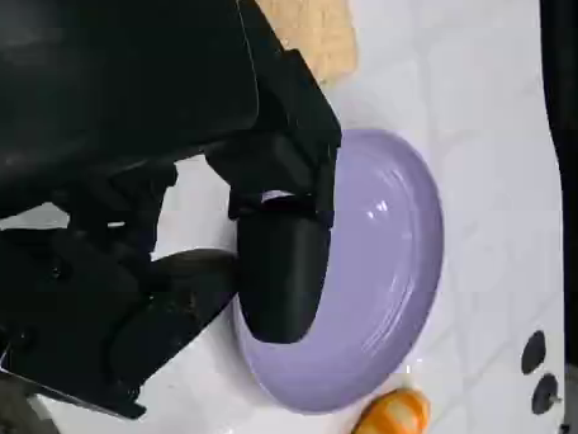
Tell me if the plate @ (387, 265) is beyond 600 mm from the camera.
No.

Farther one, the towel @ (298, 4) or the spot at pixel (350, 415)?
The spot at pixel (350, 415).

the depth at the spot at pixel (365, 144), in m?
Roughly 0.336 m.

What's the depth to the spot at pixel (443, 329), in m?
Roughly 0.467 m.

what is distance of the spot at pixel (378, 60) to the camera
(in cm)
Roughly 35.7 cm.

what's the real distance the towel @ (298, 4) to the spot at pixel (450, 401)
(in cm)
Roughly 41.6 cm.

